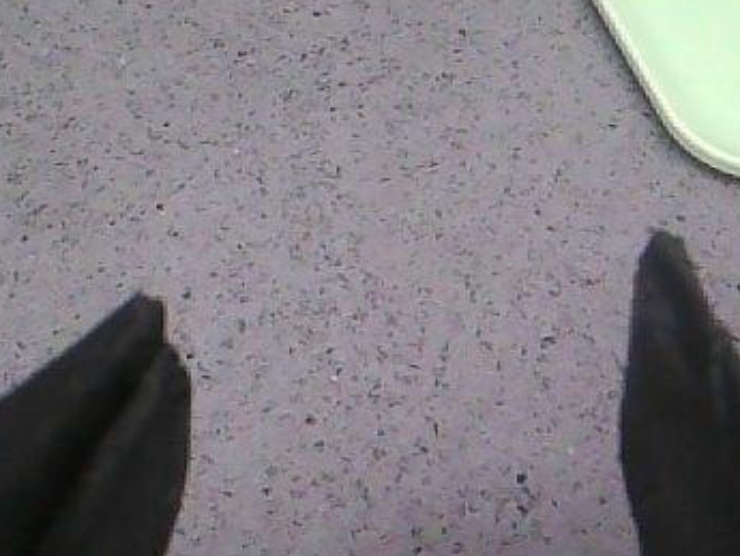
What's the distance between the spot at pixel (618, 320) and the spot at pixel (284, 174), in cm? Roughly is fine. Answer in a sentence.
It comes to 11 cm.

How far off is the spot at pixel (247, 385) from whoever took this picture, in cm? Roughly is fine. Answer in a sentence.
Its depth is about 30 cm.

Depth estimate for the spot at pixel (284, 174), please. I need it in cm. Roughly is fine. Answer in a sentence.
I'd say 34 cm.

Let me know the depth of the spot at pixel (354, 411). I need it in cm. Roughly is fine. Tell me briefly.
Looks like 30 cm.

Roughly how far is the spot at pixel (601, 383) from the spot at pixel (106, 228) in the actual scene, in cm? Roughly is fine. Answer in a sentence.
They're about 16 cm apart.

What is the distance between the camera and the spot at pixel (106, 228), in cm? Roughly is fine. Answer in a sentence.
I'd say 33 cm.

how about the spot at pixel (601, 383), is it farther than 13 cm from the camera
Yes.

